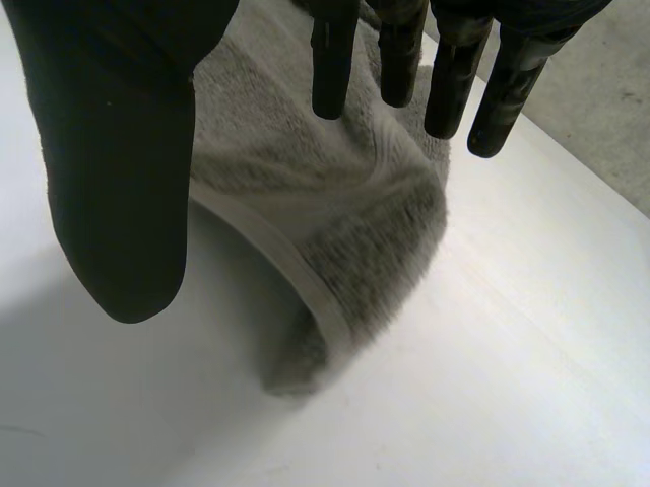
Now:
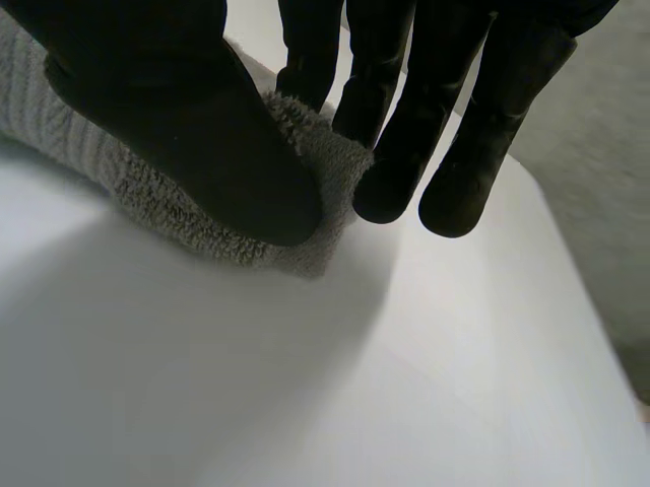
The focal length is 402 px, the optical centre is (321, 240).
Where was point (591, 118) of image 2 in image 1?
out of view
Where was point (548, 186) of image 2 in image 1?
out of view
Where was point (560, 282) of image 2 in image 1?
out of view
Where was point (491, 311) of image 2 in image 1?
out of view
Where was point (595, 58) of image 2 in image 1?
out of view
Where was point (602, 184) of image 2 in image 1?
out of view
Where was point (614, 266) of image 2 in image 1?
out of view
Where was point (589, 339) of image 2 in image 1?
out of view
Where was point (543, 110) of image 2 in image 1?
out of view
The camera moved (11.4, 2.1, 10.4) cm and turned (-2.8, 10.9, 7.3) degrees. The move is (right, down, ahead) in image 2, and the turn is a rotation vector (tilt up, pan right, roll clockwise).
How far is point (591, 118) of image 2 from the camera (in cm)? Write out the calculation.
Match in image 1: out of view, so can't triangulate
Depth ≈ 56.9 cm
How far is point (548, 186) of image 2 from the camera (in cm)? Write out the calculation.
Match in image 1: out of view, so can't triangulate
Depth ≈ 63.1 cm
